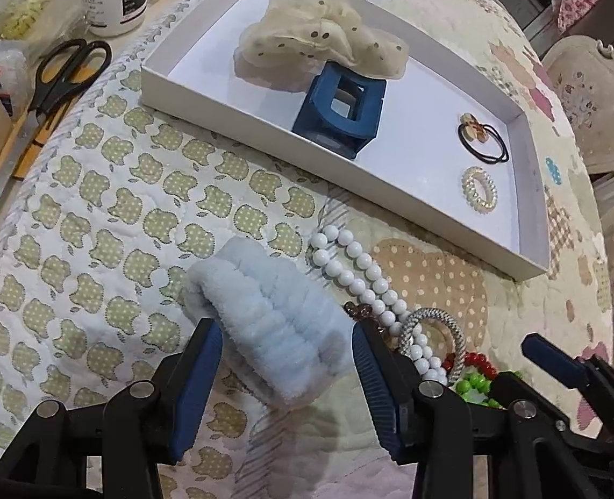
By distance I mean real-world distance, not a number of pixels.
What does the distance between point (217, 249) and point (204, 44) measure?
16.3 cm

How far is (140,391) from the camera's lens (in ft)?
0.23

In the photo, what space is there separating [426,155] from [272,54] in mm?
143

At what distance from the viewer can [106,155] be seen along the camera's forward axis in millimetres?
161

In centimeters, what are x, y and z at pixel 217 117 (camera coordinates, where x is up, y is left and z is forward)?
(7.5, 5.1, 17.3)

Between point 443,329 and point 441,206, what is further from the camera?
point 441,206

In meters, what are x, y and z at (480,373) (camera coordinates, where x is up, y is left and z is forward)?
(-0.094, -0.131, 0.212)

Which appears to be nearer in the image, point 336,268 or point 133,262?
point 133,262

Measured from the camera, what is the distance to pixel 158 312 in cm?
15.3

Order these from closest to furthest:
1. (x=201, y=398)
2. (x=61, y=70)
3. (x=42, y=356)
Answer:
(x=201, y=398)
(x=42, y=356)
(x=61, y=70)

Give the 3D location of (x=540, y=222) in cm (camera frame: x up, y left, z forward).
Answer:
(2.3, -22.1, 25.6)

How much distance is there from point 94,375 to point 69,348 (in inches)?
0.75

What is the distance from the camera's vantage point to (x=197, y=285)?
14.1 cm

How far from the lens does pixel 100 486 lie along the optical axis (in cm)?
11.2

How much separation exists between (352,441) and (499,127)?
14.04 inches

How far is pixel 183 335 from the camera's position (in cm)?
15.5

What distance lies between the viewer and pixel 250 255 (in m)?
0.15

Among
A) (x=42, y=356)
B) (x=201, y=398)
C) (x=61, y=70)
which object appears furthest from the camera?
(x=61, y=70)

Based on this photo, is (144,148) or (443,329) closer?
(144,148)

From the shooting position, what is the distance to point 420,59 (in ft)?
0.97

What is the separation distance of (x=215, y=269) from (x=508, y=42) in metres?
0.71

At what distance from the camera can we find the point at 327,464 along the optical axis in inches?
6.28

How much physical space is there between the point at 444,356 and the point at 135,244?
20.7 centimetres
